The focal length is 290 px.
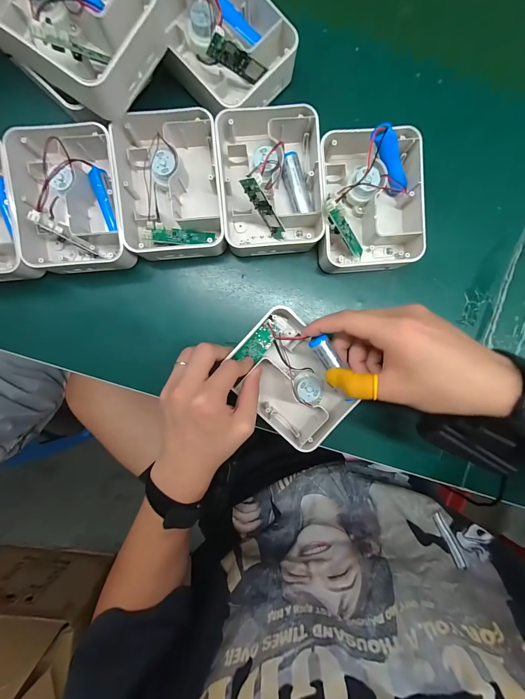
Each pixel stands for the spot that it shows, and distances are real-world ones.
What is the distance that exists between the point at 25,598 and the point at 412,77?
1349 mm

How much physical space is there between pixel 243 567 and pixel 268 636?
0.296ft

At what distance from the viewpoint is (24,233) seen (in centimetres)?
27.8

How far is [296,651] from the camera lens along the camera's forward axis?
0.665ft

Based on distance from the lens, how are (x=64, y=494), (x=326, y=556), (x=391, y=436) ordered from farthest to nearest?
1. (x=64, y=494)
2. (x=391, y=436)
3. (x=326, y=556)

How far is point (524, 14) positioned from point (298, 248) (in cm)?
38.3

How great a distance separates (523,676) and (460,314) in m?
0.29

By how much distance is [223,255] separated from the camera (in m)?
0.32

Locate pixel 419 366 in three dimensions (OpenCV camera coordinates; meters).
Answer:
(0.111, 0.012, 0.204)

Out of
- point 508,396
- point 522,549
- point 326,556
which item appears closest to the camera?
point 508,396

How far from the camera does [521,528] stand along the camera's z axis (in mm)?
1006

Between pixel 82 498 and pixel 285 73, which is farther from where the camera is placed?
pixel 82 498

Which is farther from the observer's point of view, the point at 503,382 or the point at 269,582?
the point at 269,582

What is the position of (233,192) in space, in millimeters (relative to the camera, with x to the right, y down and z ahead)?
(-32, -170, 312)

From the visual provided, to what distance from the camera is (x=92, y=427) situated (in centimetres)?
49.2

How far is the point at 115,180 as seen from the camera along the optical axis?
27.1cm

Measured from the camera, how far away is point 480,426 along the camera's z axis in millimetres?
216

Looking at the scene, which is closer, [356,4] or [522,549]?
[356,4]

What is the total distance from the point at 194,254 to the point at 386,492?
333mm

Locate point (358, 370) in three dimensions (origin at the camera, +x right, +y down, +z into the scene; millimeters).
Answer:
(89, 20, 267)

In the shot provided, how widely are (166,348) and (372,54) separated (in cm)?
39.6

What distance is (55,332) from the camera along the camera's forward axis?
1.077ft

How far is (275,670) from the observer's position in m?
0.20
